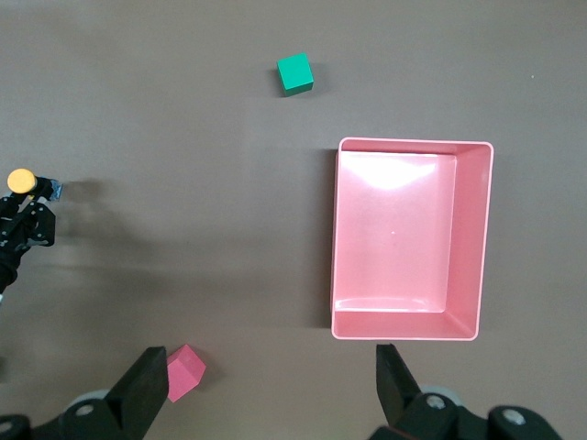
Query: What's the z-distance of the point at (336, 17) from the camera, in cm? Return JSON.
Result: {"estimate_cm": 61.3}
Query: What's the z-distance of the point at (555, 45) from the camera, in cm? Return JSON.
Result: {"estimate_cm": 62.3}
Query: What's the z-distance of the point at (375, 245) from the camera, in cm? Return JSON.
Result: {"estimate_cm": 66.0}
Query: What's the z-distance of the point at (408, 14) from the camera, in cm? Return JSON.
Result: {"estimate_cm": 61.4}
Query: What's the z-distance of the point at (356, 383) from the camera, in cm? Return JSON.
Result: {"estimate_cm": 68.8}
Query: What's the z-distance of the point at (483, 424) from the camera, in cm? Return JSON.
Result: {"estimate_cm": 9.9}
